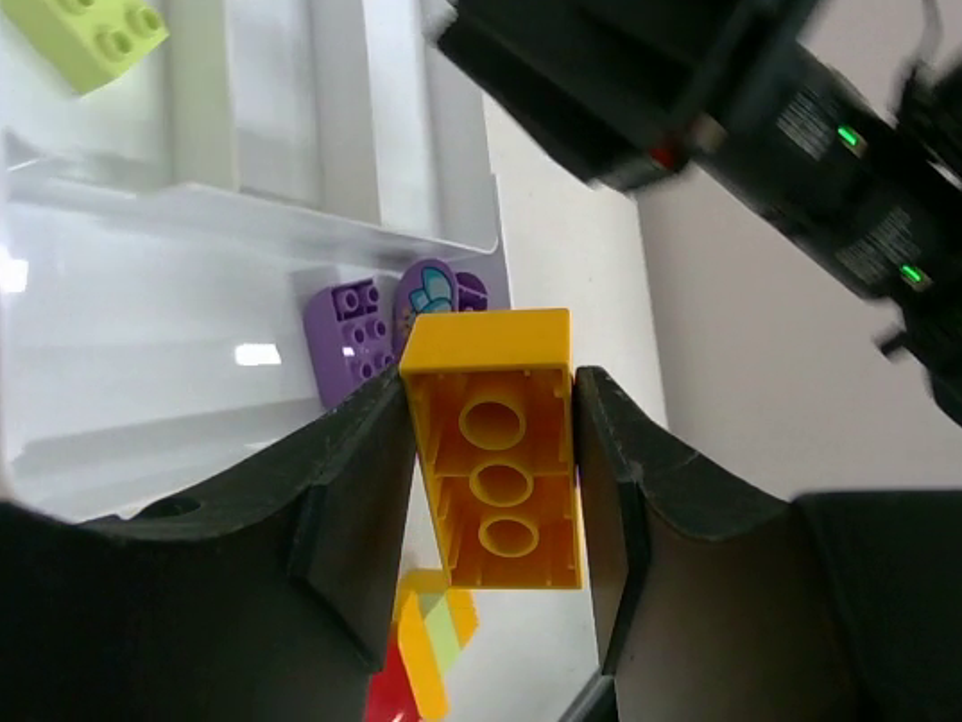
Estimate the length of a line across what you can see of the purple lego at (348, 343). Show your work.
True size ≈ 3.4 cm
Opposite edges: (311, 352), (388, 335)
Size in the image = sqrt((388 - 311)^2 + (352 - 335)^2) = 79 px
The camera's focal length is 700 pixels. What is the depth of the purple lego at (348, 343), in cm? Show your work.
Distance = focal length * true size / size in the image = 700 * 3.4 / 79 = 30.1 cm
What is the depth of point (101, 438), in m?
0.225
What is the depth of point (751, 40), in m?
0.230
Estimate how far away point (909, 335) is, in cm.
26.6
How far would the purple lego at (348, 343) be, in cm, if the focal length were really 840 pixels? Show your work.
Distance = focal length * true size / size in the image = 840 * 3.4 / 79 = 36.2 cm
